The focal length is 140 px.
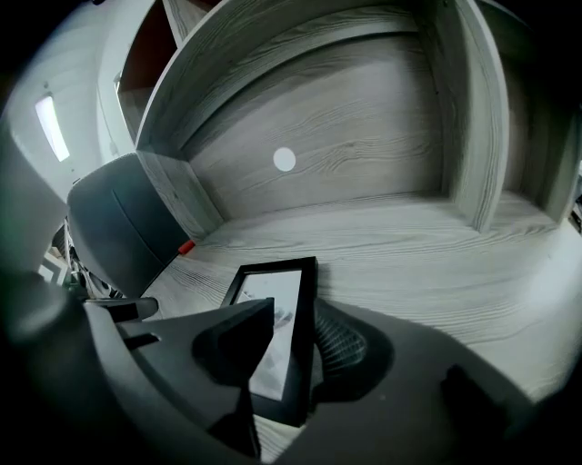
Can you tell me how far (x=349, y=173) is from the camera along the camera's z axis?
23.8cm

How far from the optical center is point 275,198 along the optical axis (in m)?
0.335

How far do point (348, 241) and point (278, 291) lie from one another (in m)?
0.112

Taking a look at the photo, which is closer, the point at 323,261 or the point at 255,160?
the point at 323,261

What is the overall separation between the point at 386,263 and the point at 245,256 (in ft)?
0.699

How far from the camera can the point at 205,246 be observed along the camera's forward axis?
1.103 ft

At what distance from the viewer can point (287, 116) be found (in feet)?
0.676

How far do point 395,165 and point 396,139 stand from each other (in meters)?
0.046

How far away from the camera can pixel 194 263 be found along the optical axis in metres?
0.280

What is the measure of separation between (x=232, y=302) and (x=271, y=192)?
25.8cm

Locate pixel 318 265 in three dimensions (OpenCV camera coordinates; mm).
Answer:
(30, 41, 163)

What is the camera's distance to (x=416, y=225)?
151mm

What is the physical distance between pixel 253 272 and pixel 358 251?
0.139 meters

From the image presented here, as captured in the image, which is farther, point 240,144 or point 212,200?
point 212,200

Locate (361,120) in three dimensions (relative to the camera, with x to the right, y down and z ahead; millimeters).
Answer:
(110, -183, 173)

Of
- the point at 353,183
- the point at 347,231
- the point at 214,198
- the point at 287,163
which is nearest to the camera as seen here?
the point at 347,231

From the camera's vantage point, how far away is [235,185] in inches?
13.74

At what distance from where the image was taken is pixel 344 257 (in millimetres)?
159

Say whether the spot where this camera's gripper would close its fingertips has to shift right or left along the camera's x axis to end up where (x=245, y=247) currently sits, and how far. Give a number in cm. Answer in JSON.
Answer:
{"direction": "left", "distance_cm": 8.8}

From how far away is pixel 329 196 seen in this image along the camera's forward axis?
0.928ft

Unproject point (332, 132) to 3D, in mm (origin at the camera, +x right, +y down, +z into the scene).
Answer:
(67, -174, 202)

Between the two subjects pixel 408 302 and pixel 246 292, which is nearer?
pixel 408 302

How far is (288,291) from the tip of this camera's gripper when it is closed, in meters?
0.030

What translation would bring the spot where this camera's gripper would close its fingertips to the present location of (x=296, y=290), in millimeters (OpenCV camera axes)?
(9, 6, 27)

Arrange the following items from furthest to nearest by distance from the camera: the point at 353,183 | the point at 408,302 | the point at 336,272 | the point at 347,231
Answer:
1. the point at 353,183
2. the point at 347,231
3. the point at 336,272
4. the point at 408,302

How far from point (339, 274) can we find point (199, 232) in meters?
0.423

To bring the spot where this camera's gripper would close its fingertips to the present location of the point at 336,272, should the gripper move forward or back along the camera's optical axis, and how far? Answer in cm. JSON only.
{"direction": "forward", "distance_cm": 3.9}
